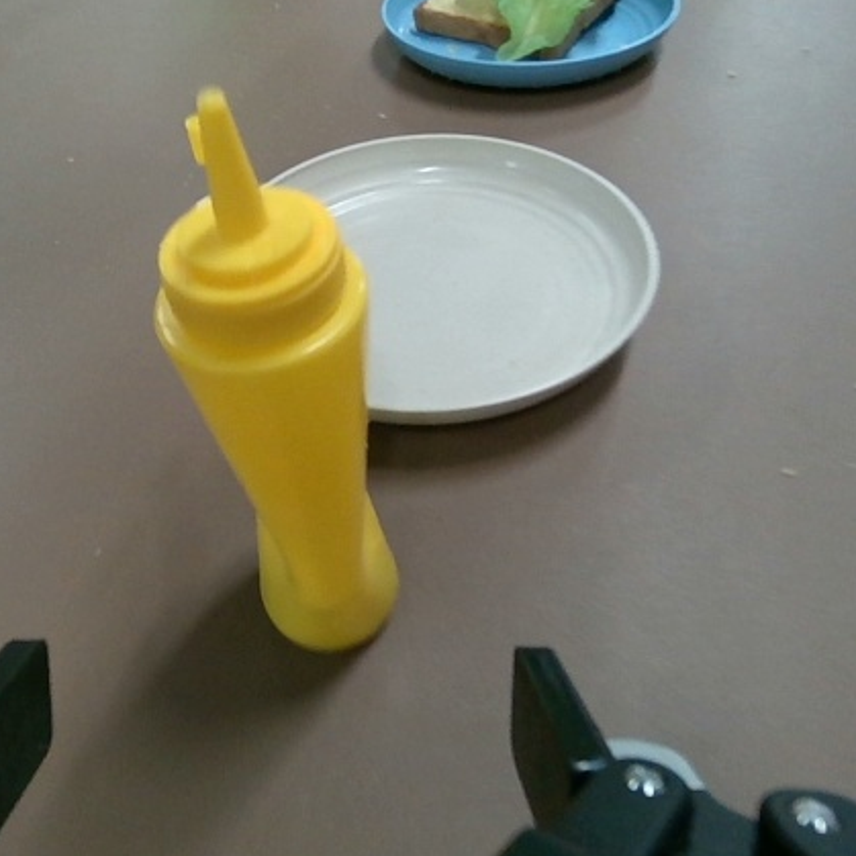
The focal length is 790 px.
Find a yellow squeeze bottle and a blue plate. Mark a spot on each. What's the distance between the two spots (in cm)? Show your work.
Yellow squeeze bottle: at (260, 311), depth ≈ 14.4 cm
Blue plate: at (636, 39), depth ≈ 52.0 cm
Gap across the image ≈ 29.8 cm
Depth gap = 52.0 − 14.4 = 37.6 cm
Straight-line distance = √(gap across the image² + depth gap²) = √(29.8² + 37.6²) = 48.0 cm
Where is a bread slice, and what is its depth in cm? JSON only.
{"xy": [460, 9], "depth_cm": 53.9}
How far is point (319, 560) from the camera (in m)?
0.204
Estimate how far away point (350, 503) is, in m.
0.191
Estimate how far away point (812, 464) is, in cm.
28.7
